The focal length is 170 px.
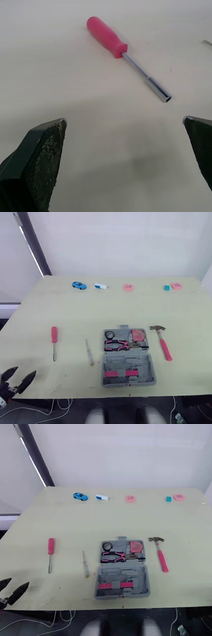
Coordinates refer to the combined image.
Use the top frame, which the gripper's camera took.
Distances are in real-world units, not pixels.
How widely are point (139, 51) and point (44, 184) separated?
0.185 meters

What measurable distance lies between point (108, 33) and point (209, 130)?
0.568 feet

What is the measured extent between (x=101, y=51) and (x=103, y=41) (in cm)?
1.5

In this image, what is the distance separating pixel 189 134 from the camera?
96mm

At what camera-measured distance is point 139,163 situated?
12.3 centimetres

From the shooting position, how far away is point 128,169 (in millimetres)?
120

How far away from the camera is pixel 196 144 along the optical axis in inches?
3.48

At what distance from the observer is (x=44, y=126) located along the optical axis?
0.263ft

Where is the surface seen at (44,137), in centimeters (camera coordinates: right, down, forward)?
(-2.5, 1.3, 7.0)

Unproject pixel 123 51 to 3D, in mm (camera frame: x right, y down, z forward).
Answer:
(20, -62, 200)

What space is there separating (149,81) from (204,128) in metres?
0.103

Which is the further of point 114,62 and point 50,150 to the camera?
point 114,62

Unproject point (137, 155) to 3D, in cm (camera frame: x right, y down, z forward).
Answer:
(2.4, 3.6, 12.7)

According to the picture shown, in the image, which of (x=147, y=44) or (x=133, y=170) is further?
(x=147, y=44)

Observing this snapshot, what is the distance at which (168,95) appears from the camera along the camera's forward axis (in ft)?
0.534

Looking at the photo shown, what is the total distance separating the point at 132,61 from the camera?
0.195 m

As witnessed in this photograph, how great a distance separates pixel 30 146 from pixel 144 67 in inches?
6.21

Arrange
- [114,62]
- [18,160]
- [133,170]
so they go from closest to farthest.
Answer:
1. [18,160]
2. [133,170]
3. [114,62]

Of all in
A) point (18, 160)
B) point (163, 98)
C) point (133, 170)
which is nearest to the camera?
point (18, 160)

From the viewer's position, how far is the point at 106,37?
21.0cm

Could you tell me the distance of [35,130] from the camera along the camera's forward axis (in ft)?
0.240

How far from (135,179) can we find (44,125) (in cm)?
7.1

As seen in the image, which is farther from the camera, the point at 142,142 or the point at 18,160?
the point at 142,142
